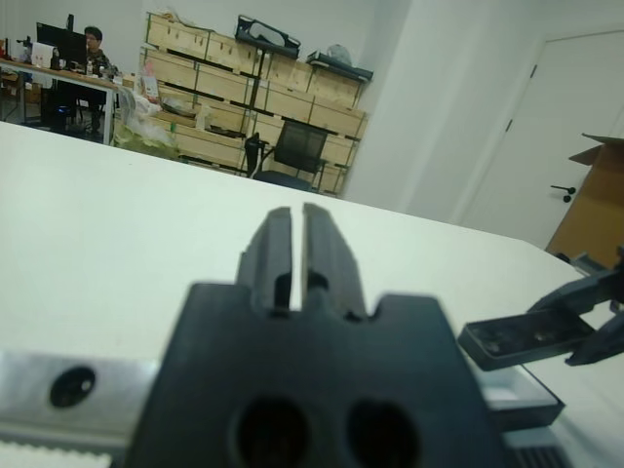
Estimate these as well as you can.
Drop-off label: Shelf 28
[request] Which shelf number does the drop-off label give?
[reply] The label gives shelf 28.
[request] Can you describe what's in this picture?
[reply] A dark gripper is seen up close over a white table, with another gripper holding a dark flat object at the right, and a person at a desk, wooden storage boxes, a chair and a white door in the background.
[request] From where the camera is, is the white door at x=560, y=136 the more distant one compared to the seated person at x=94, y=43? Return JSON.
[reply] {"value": false}
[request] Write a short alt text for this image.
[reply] Robot gripper above a white table
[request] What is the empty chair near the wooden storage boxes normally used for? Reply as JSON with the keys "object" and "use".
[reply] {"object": "chair", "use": "sitting on"}
